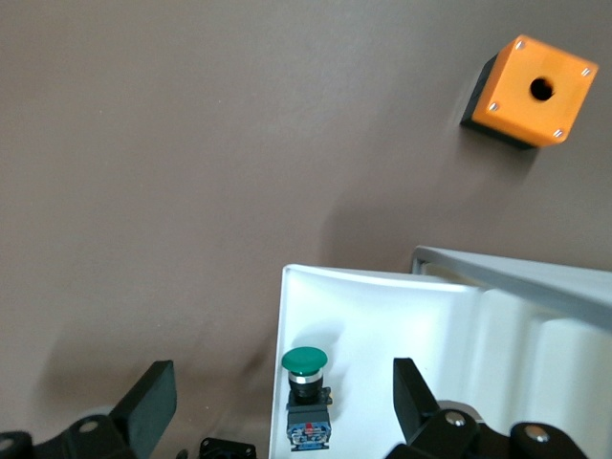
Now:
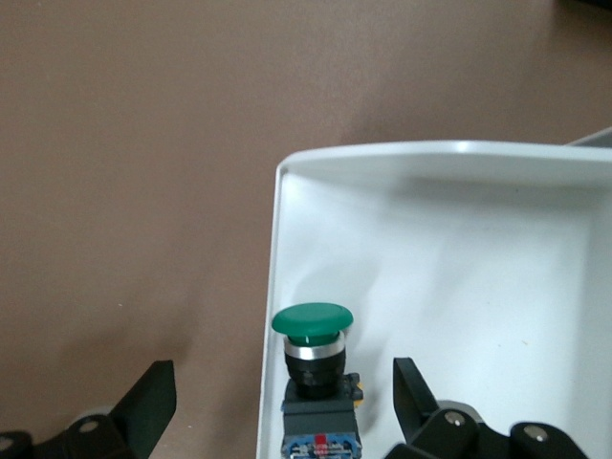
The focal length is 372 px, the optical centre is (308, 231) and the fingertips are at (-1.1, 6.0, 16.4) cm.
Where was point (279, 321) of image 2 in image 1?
[286, 362]
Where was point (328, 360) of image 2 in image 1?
[313, 384]
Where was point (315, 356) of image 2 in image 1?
[306, 381]
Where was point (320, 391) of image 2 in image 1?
[308, 399]
